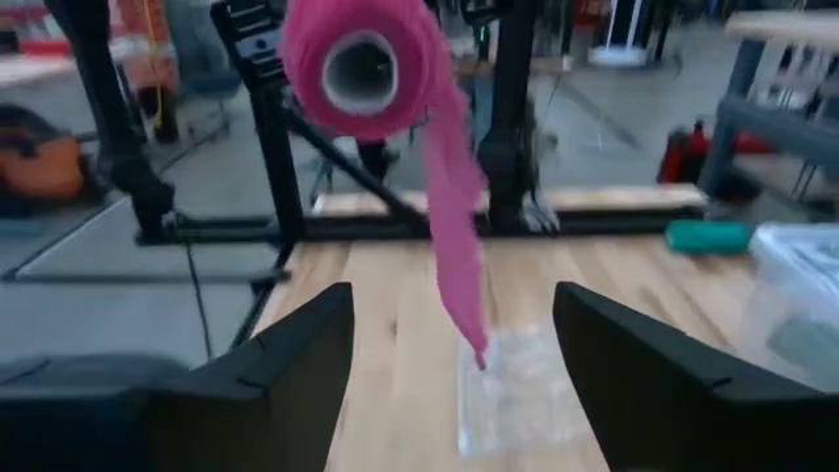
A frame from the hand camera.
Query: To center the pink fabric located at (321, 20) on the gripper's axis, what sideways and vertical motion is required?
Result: It's 3.4 cm to the left and 6.8 cm up.
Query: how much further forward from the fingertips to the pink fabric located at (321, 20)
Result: Something like 2.0 cm.
